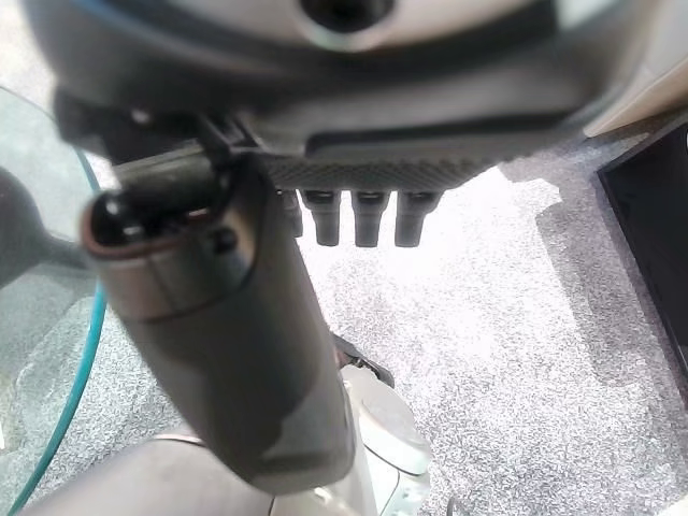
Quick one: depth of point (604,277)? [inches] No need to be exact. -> ~24 in
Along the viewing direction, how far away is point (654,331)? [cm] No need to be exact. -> ~60 cm
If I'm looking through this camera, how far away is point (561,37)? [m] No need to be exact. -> ~0.04 m
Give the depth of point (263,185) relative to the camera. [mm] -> ~63 mm
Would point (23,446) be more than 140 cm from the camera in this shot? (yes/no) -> No
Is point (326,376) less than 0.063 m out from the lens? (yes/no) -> No
